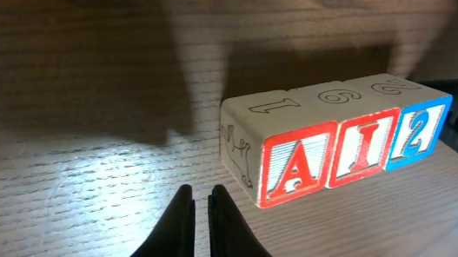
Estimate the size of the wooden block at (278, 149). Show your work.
True size ≈ 4.2 cm
Edge pixels: (278, 90), (278, 203)
Size in pixels = 203 − 90 = 113 px
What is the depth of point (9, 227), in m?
0.096
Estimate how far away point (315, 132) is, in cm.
9.1
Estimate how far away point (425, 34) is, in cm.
13.9
